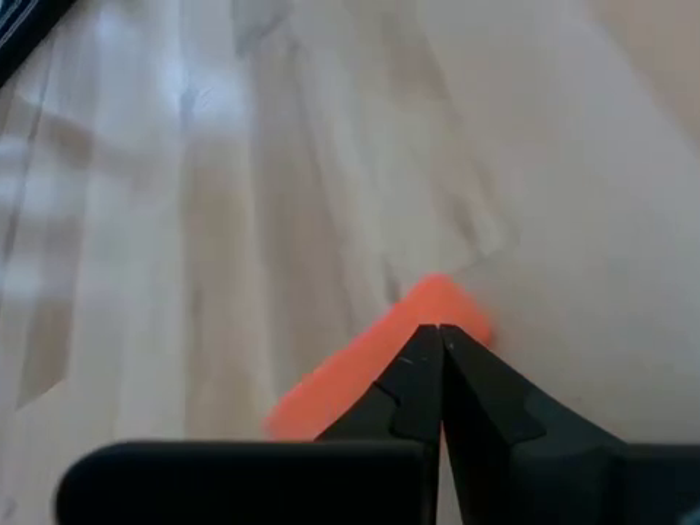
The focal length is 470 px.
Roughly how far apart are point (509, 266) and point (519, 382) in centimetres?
7.1

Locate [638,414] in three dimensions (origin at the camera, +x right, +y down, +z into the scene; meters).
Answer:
(0.067, 0.035, 0.103)

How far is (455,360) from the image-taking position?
8.4cm

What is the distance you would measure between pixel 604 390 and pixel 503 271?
1.74 inches

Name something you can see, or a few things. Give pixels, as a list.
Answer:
- orange stick (368, 366)

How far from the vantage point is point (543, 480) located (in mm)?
47

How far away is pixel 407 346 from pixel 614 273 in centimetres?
6.4

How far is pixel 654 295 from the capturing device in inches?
4.29

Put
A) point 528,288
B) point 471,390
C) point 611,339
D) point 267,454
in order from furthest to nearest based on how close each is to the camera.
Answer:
1. point 528,288
2. point 611,339
3. point 471,390
4. point 267,454

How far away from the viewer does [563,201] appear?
133 mm

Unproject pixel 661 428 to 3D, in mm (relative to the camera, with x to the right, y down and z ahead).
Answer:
(70, 38, 100)

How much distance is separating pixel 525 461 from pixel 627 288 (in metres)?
0.080

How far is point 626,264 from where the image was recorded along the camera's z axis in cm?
11.6

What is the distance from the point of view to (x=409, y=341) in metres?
0.094

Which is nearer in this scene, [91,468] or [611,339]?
[91,468]

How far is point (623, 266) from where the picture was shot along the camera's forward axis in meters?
0.116

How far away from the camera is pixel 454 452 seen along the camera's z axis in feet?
0.281

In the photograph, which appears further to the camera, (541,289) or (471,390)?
(541,289)
